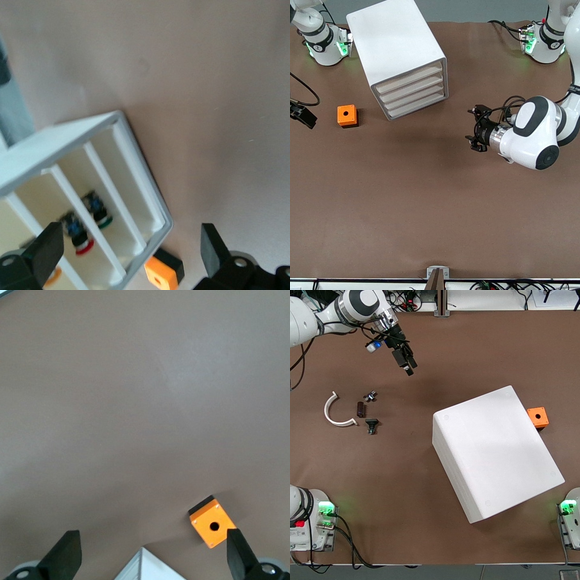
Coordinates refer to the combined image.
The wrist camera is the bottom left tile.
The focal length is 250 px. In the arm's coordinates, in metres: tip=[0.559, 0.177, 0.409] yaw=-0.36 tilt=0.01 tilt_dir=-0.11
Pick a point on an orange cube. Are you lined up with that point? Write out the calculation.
Orange cube: pixel (210, 524)
Spot straight below the gripper: (161, 449)
Gap right in the picture ≈ 0.106 m
Gap up in the picture ≈ -0.161 m
Picture right, in the arm's axes = (cos(yaw), sin(yaw)) = (cos(-0.36), sin(-0.36)) = (0.936, -0.352)
Picture up, in the arm's axes = (-sin(yaw), cos(yaw)) = (0.352, 0.936)
Move = gap right * picture right + gap up * picture up = 0.106 * (0.936, -0.352) + (-0.161) * (0.352, 0.936) = (0.043, -0.188) m
Goal = tip + move = (0.559, 0.177) + (0.043, -0.188) = (0.602, -0.011) m
Distance to move = sqrt(0.043^2 + (-0.188)^2) = 0.193 m
Lined up (within 0.02 m)? 0.193 >= 0.02, so no
